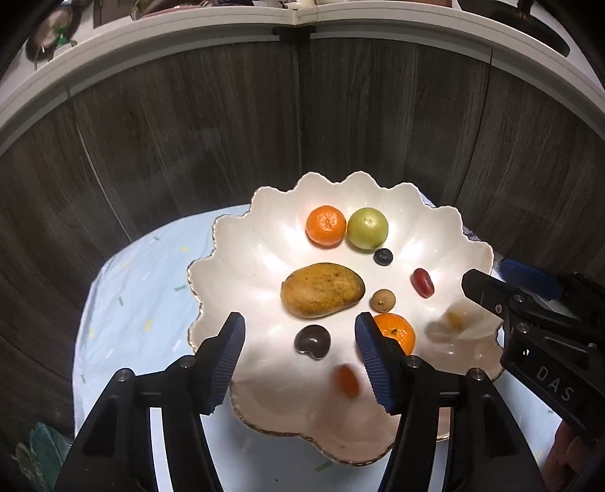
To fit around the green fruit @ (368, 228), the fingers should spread 47 mm.
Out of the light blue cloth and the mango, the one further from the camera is the light blue cloth.
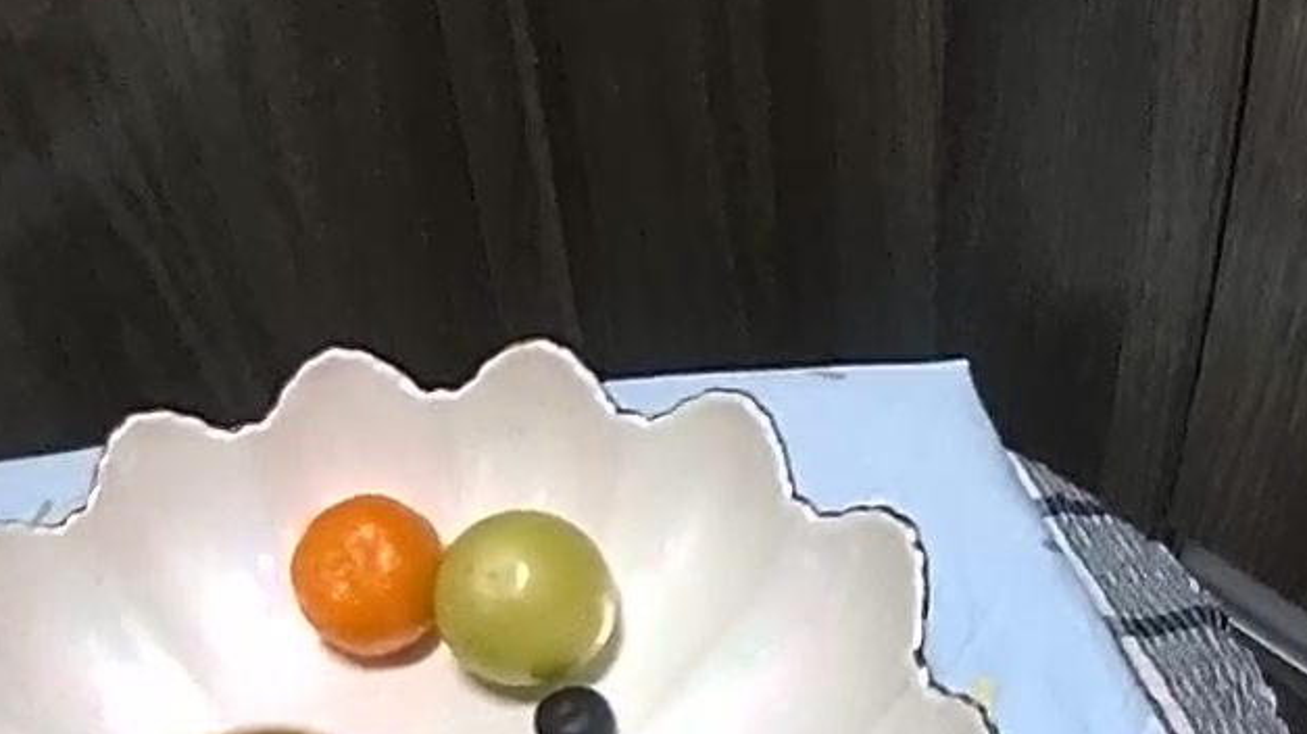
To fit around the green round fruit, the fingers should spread 49 mm.
